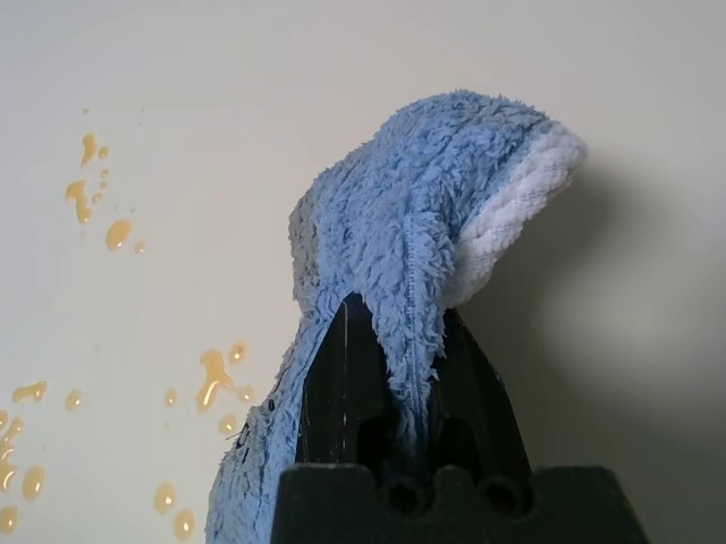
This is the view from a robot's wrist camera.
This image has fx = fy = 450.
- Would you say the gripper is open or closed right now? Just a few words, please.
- Closed on the cloth
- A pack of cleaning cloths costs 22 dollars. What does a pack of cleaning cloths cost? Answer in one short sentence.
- A pack of cleaning cloths costs 22 dollars.
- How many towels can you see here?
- There is one towel.
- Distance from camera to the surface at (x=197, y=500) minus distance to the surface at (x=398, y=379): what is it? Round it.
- Depth difference is 4 in.
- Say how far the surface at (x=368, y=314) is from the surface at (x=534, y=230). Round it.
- 4 in or so.
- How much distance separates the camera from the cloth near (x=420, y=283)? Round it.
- It's roughly 4 in from the lens.
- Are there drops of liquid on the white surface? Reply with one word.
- Yes
